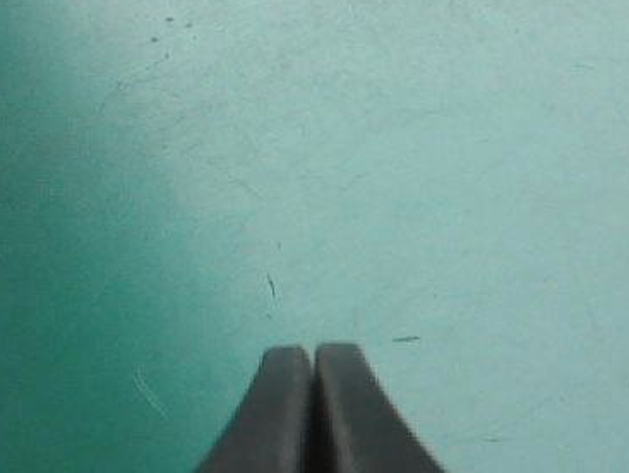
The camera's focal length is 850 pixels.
How far away from the viewer does pixel (x=264, y=230) sit? 31.4 centimetres
How far is pixel (x=425, y=223) from me, looking through this camera? 30.9 centimetres
Please verify whether the lens is less than 20 centimetres from pixel (x=465, y=45). no
Is pixel (x=376, y=247) in excess of 10 centimetres from the lens? yes
